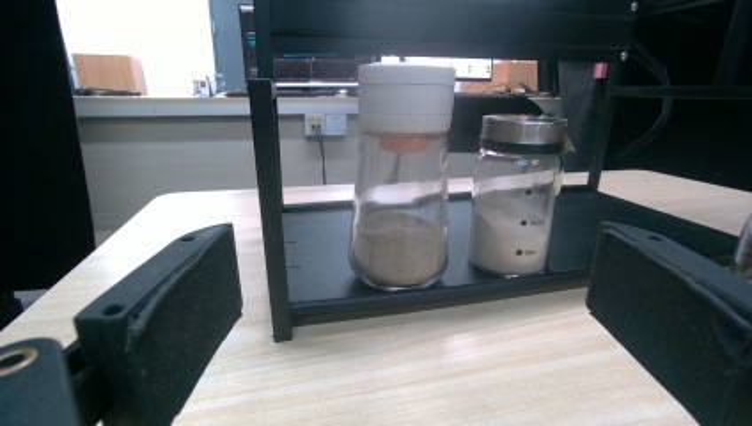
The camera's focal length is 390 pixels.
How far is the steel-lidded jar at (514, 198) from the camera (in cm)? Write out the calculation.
Real size ≈ 12.8 cm
Endpoints: (505, 276), (525, 116)
Apparent size = √((525 − 505)² + (276 − 116)²) = 161 px
Distance from the camera = focal length × real size ÷ apparent size = 390 × 12.8 ÷ 161 = 31.0 cm
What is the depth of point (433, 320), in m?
0.28
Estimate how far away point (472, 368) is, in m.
0.23
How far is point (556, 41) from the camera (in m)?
0.46
